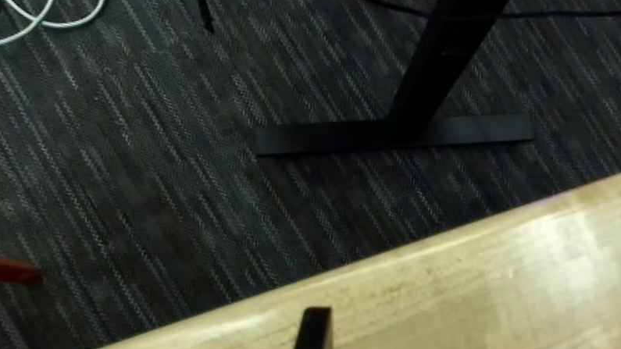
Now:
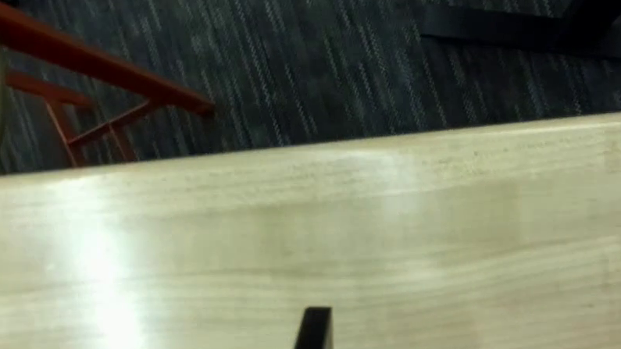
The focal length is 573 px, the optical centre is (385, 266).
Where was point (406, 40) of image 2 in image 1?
[242, 164]
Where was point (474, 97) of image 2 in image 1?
[323, 205]
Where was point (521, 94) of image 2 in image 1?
[365, 192]
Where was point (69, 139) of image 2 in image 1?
out of view
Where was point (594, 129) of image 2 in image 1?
[542, 218]
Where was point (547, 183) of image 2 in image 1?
[511, 287]
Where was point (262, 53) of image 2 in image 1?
[86, 204]
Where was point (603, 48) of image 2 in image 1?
[428, 138]
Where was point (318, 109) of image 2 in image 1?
[163, 249]
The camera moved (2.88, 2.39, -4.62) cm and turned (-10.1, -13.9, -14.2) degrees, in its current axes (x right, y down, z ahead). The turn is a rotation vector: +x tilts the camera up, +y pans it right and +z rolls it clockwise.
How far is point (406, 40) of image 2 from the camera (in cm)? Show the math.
Match in image 1: (242, 164)
Lens distortion: small
Without the rotation = (242, 164) rotated by (10.1, 13.9, 14.2) degrees = (422, 44)
Disparity in x = 422 - 406 = 16 px
Pixels from centre = 422 - 385 = 37 px
Depth = (focal length * move right - pixels from centre * move ahead) / disparity = (573 * 2.88 - 37 * (-4.62)) / 16 = (1650.24 - (-170.94)) / 16 = 1821.18 / 16 = 113.8 cm
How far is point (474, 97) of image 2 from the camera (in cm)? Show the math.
Match in image 1: (323, 205)
Lens distortion: small
Without the rotation = (323, 205) rotated by (10.1, 13.9, 14.2) degrees = (493, 103)
Disparity in x = 493 - 474 = 19 px
Pixels from centre = 493 - 385 = 108 px
Depth = (focal length * move right - pixels from centre * move ahead) / disparity = (573 * 2.88 - 108 * (-4.62)) / 19 = (1650.24 - (-498.96)) / 19 = 2149.2 / 19 = 113.1 cm
